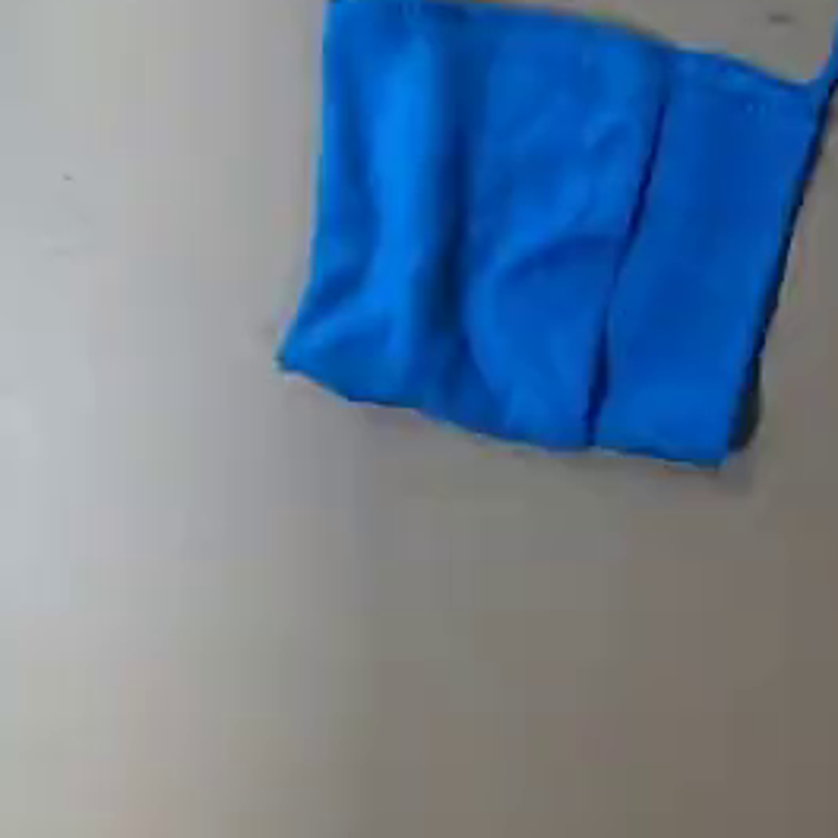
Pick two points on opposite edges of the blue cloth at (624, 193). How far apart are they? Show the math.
True span ≈ 16.9 cm
Edges: (324, 153), (794, 216)
Span in the image = √((794 - 324)² + (216 - 153)²) = 474 px
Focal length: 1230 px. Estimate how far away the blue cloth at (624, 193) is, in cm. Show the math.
Depth = focal length · true span / span in the image = 1230 · 16.9 / 474 = 43.9 cm
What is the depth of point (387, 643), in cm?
49.1
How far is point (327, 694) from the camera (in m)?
0.497
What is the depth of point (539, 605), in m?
0.486
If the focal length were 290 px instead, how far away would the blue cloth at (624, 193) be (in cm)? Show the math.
Depth = focal length · true span / span in the image = 290 · 16.9 / 474 = 10.3 cm
